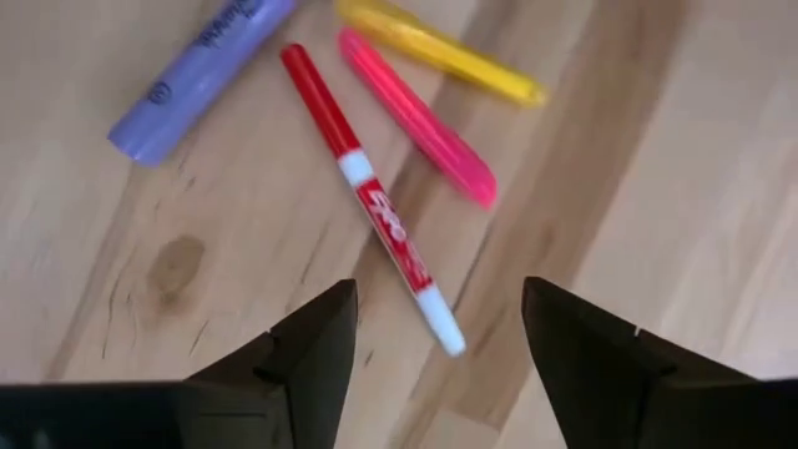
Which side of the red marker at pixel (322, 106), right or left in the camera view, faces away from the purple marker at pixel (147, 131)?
right
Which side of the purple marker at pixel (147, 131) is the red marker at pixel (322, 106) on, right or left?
right
